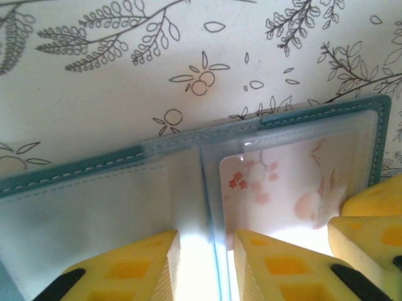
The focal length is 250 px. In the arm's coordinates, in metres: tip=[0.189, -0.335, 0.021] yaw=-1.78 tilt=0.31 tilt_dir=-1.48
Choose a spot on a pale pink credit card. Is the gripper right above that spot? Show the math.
Pale pink credit card: at (289, 182)
Going straight down, the gripper lands at: (206, 237)
Gap right in the image ≈ 0.033 m
Gap up in the image ≈ 0.019 m
Image right, in the arm's axes = (cos(yaw), sin(yaw)) = (cos(-1.78), sin(-1.78)) = (-0.208, -0.978)
Image up, in the arm's axes = (-sin(yaw), cos(yaw)) = (0.978, -0.208)
Move = gap right × image right + gap up × image up = 0.033 × (-0.208, -0.978) + 0.019 × (0.978, -0.208) = (0.012, -0.036) m
Target = tip + move = (0.189, -0.335) + (0.012, -0.036) = (0.201, -0.371) m
Length of the move = √(0.012² + (-0.036)²) = 0.038 m
Lined up (within 0.02 m)? 0.038 ≥ 0.02, so no
